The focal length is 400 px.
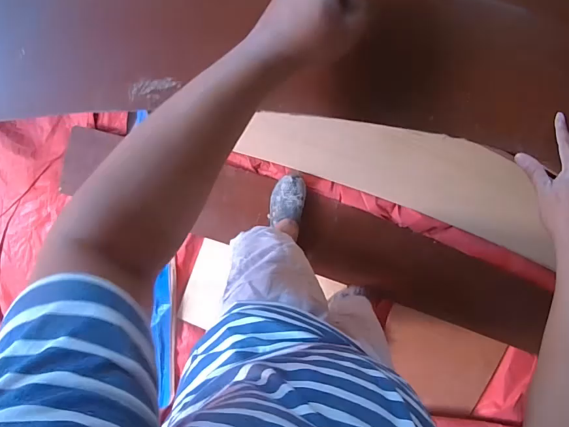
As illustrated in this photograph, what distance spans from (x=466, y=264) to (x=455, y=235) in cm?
10.8

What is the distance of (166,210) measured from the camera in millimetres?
286

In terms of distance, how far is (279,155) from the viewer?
4.100 feet

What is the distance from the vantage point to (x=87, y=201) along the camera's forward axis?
0.251 m

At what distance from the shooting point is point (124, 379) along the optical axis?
7.50 inches

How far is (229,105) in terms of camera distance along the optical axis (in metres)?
0.304

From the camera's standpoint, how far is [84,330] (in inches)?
7.74

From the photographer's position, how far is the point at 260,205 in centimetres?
127.6

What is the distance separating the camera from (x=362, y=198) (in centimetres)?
128.3

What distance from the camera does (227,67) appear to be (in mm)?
304

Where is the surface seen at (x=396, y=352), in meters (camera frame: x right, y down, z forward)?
(0.422, 0.492, 1.366)

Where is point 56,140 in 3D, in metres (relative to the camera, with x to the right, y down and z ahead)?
(-0.802, -0.292, 1.257)

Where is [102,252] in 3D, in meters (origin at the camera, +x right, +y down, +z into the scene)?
(-0.126, 0.025, 0.257)
